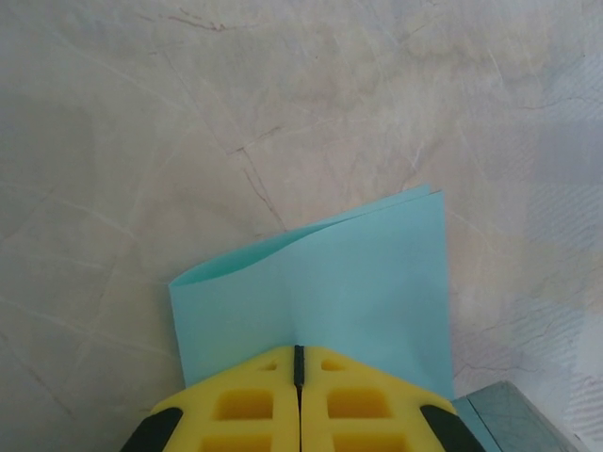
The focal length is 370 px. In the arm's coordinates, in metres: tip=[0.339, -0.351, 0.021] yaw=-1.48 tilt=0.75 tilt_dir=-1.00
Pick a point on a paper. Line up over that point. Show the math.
Paper: at (352, 282)
Where the gripper would land: (292, 362)
Gap right in the picture ~ 0.021 m
Gap up in the picture ~ 0.018 m
Picture right, in the arm's axes = (cos(yaw), sin(yaw)) = (cos(-1.48), sin(-1.48)) = (0.091, -0.996)
Picture up, in the arm's axes = (-sin(yaw), cos(yaw)) = (0.996, 0.091)
Move = gap right * picture right + gap up * picture up = 0.021 * (0.091, -0.996) + 0.018 * (0.996, 0.091) = (0.020, -0.019) m
Goal = tip + move = (0.339, -0.351) + (0.020, -0.019) = (0.359, -0.370) m
Length of the move = sqrt(0.020**2 + (-0.019)**2) = 0.028 m
Already lined up (within 0.02 m)? 0.028 >= 0.02, so no
